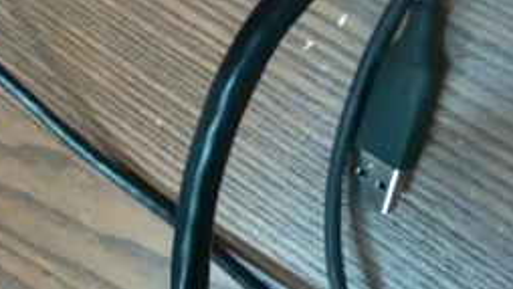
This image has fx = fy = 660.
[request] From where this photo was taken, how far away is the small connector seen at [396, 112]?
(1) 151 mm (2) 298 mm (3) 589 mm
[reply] (1) 151 mm
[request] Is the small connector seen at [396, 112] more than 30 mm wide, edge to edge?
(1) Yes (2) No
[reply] (2) No
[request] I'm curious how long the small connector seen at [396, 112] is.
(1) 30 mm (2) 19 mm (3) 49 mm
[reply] (3) 49 mm
